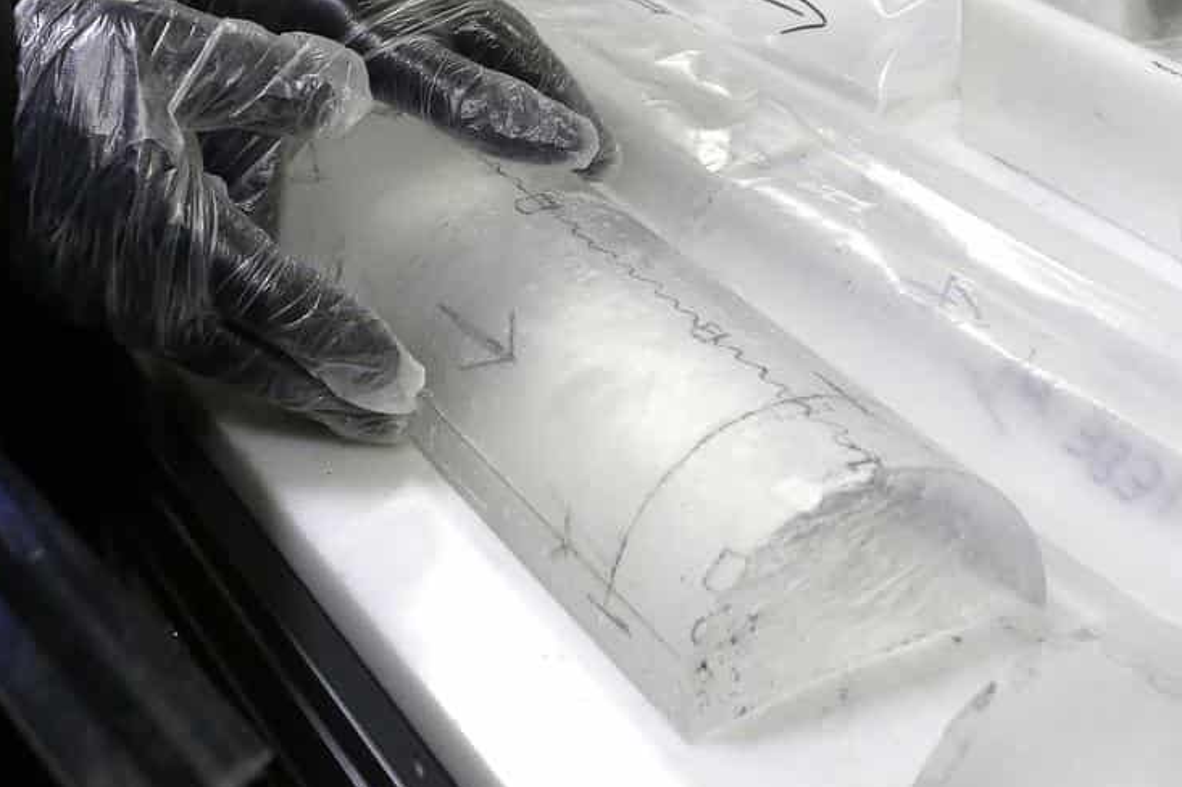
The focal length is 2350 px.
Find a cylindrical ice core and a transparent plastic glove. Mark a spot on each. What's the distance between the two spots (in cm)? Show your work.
Cylindrical ice core: at (655, 429), depth ≈ 78.5 cm
Transparent plastic glove: at (187, 199), depth ≈ 85.7 cm
Gap in the image plane ≈ 18.7 cm
Depth gap = 85.7 - 78.5 = 7.2 cm
Total distance = sqrt(gap in the image plane^2 + depth gap^2) = sqrt(18.7^2 + 7.2^2) = 20.0 cm
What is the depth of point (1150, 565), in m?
0.79
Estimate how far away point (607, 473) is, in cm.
78.9
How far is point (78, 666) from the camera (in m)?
0.64
